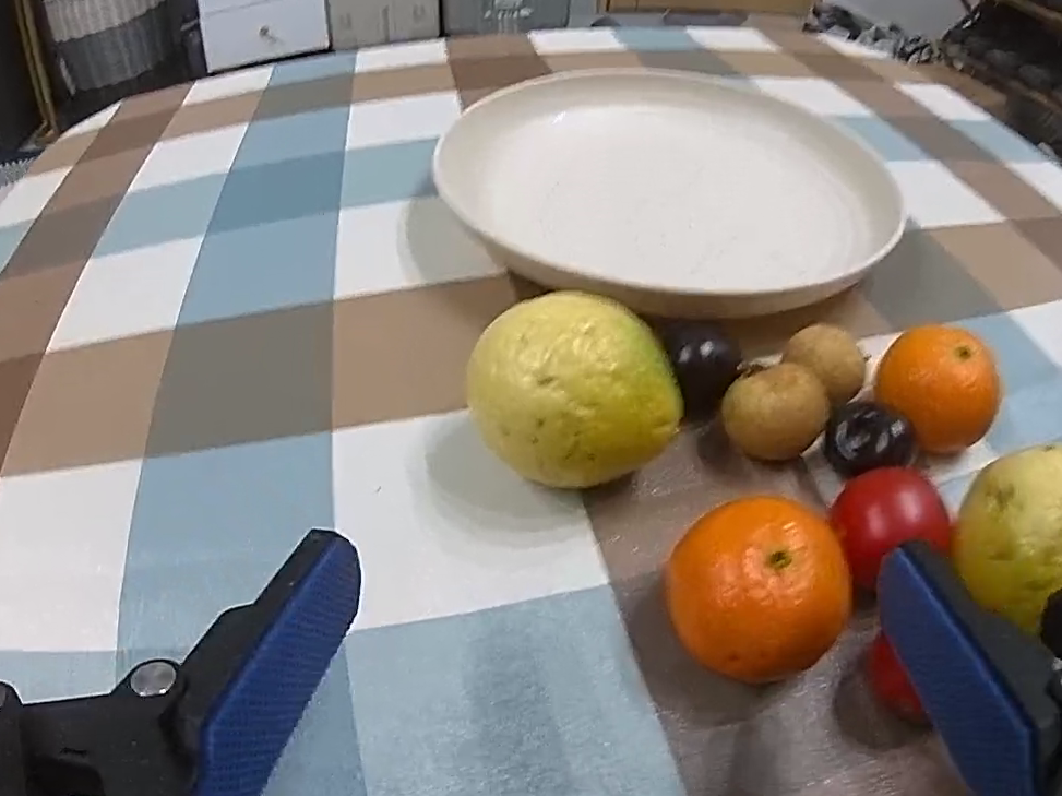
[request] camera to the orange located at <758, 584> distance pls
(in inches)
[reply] Its depth is about 5.6 inches.
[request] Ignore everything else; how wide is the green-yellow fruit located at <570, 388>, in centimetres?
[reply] About 5.4 centimetres across.
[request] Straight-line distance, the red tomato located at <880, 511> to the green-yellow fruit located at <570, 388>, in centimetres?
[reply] I get 8.7 centimetres.
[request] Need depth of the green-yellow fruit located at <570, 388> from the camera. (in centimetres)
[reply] Approximately 16.7 centimetres.
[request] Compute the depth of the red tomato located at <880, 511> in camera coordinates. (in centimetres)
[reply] That's 16.1 centimetres.
